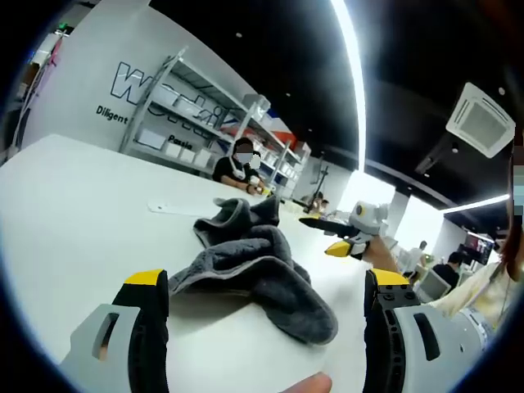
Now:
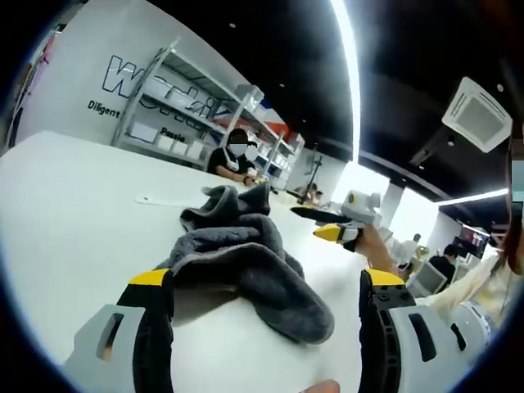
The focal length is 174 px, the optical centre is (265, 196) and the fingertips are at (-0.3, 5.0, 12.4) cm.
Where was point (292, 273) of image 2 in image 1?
[301, 280]
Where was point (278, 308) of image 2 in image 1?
[287, 311]
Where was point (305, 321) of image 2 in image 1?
[313, 324]
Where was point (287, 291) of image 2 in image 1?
[297, 297]
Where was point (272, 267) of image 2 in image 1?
[283, 276]
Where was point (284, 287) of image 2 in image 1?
[294, 294]
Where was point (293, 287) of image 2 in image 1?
[301, 292]
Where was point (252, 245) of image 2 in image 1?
[266, 258]
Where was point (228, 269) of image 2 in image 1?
[243, 278]
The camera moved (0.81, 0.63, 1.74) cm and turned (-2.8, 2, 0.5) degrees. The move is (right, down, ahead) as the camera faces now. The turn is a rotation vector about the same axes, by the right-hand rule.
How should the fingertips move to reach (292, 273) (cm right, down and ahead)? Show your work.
Match in image 1: (301, 280)
Lens distortion: small
Without the rotation = (301, 280) rotated by (2.8, -2, -0.5) degrees = (295, 269)
Parallax in y = 269 − 273 = -4 px, too small to triangulate
Estimated depth ≈ 19.4 cm
Right of the camera ≈ 3.3 cm
Down from the camera ≈ 9.3 cm
Offset = (right, down, depth) − fingertips = (3.3, 9.3, 19.4) − (-0.3, 5.0, 12.4) = (3.6, 4.3, 7.0) cm
Between the fingers? no
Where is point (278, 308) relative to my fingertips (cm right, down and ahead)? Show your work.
Match in image 1: (287, 311)
Lens distortion: too large to triangulate
Estimated depth ≈ 17.1 cm
Right of the camera ≈ 1.6 cm
Down from the camera ≈ 12.9 cm
Offset = (right, down, depth) − fingertips = (1.6, 12.9, 17.1) − (-0.3, 5.0, 12.4) = (1.9, 7.9, 4.7) cm
Between the fingers? no
